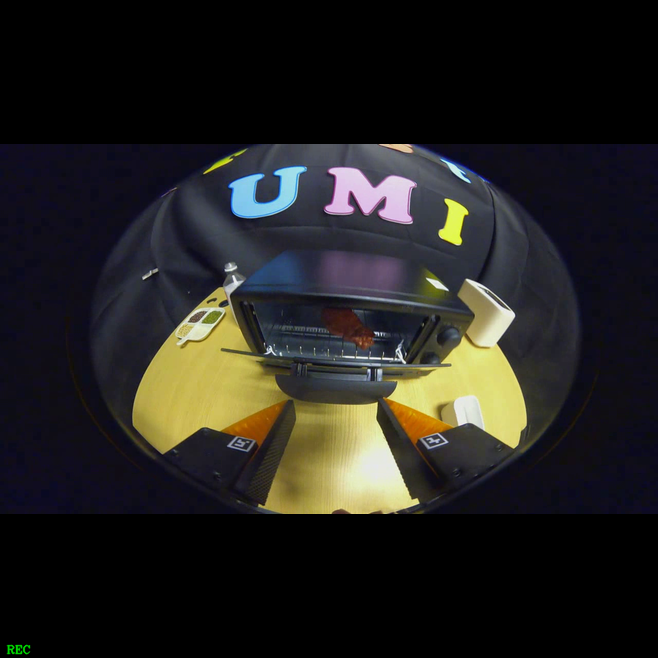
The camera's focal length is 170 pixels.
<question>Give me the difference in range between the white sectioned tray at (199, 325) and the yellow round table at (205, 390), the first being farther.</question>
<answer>About 5.2 inches</answer>
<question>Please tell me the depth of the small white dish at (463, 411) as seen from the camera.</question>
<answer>About 7.4 inches</answer>
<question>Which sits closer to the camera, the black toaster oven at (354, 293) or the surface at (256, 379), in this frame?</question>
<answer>The black toaster oven at (354, 293)</answer>
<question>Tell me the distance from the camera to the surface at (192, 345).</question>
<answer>About 12.8 inches</answer>
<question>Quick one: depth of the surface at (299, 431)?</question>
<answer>About 8.3 inches</answer>
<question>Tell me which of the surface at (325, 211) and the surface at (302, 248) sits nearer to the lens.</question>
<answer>The surface at (325, 211)</answer>
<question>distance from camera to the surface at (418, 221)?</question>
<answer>About 19.3 inches</answer>
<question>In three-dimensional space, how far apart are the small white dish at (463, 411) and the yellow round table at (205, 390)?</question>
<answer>About 18.4 inches</answer>
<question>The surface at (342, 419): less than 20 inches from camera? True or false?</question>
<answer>True</answer>
